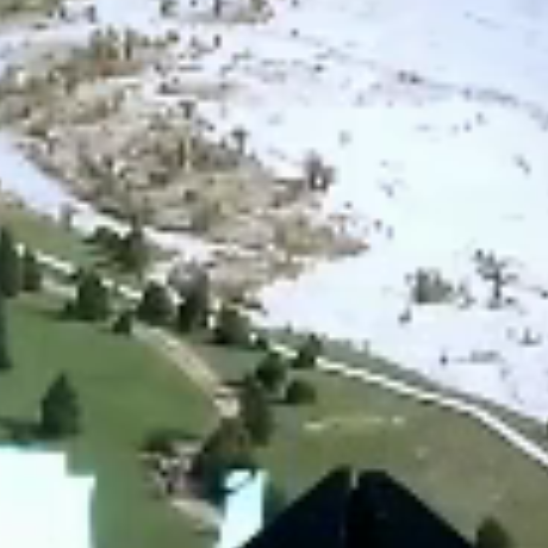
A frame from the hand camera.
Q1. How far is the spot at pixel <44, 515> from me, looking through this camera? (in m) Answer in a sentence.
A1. From where the picture was taken, the spot at pixel <44, 515> is about 0.438 metres away.

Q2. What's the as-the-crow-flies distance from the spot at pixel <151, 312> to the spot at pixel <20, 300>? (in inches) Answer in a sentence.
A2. The distance from the spot at pixel <151, 312> to the spot at pixel <20, 300> is 1.6 inches.

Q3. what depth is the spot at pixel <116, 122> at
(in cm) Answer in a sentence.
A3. The estimated depth of the spot at pixel <116, 122> from the camera is 44.9 centimetres.

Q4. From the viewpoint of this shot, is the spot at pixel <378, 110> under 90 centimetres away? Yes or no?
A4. Yes

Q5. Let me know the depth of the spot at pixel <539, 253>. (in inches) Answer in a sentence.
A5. The camera is separated from the spot at pixel <539, 253> by 18.0 inches.

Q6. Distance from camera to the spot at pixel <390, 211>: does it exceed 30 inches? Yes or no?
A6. No

